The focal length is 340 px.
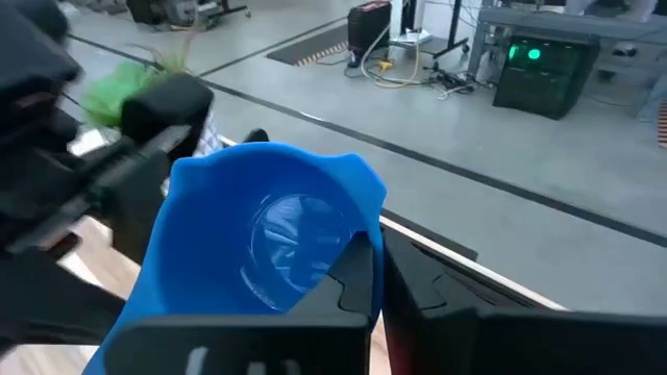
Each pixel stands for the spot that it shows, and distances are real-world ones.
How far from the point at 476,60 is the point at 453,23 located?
388 millimetres

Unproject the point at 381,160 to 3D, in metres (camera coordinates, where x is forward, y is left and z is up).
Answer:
(1.819, -0.246, 0.156)

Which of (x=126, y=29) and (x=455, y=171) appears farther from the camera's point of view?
(x=126, y=29)

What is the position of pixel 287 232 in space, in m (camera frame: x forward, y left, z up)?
(0.138, 0.020, -0.017)

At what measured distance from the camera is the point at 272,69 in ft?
9.272

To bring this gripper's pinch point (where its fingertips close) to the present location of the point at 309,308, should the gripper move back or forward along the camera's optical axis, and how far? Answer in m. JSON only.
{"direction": "back", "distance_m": 0.049}

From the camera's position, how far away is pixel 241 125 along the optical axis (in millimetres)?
2162

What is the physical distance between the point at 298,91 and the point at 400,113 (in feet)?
2.620

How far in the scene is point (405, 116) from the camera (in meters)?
2.179

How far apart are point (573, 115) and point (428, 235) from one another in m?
1.481

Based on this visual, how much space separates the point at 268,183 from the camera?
0.132m

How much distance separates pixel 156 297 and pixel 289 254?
0.049m

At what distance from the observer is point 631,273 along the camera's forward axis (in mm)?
1231

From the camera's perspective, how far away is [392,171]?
1.744 metres

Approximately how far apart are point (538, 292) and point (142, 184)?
1362 millimetres

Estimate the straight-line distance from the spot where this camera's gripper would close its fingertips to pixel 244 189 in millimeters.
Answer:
54

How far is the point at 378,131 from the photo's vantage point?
6.713 ft

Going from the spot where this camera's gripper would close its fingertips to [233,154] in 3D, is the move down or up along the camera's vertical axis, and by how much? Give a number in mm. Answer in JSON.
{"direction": "up", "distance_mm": 31}

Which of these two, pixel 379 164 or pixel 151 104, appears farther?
pixel 379 164

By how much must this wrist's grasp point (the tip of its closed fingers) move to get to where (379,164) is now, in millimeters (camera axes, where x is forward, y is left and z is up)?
(1685, -221, 155)

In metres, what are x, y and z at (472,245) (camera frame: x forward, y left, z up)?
(1.355, -0.548, -0.223)

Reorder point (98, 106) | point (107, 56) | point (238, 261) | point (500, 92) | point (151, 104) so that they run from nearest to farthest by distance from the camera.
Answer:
point (238, 261) → point (151, 104) → point (98, 106) → point (500, 92) → point (107, 56)

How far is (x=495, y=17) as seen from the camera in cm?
206.6

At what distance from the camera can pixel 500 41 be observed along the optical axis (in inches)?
88.45

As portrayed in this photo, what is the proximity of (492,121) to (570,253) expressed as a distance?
103.2 cm

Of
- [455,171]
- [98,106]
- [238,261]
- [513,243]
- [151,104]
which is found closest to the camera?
[238,261]

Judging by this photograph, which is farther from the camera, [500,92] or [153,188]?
[500,92]
